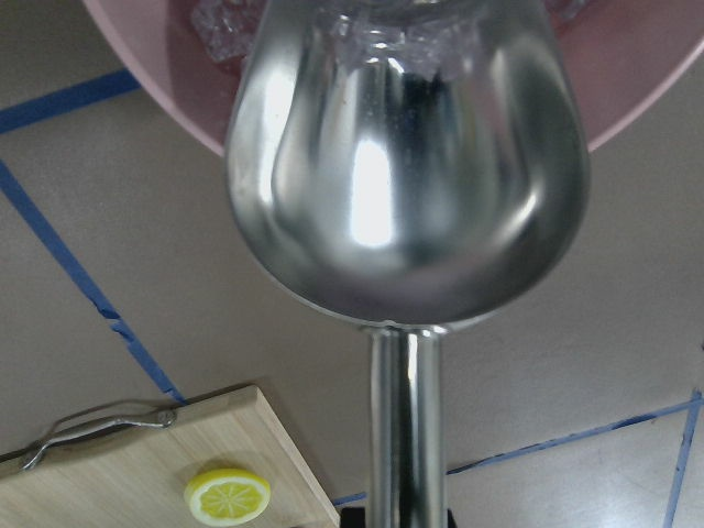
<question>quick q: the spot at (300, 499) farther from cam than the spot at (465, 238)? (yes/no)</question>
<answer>Yes.</answer>
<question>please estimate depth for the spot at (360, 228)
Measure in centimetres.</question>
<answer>11.1 centimeters.</answer>
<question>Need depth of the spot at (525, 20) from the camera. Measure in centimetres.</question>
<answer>11.5 centimeters.</answer>
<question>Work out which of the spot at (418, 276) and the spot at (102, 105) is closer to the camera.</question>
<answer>The spot at (418, 276).</answer>
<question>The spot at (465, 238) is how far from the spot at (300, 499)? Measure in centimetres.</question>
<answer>38.9 centimeters.</answer>
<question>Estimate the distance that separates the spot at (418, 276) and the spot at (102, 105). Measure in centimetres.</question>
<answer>20.1 centimeters.</answer>
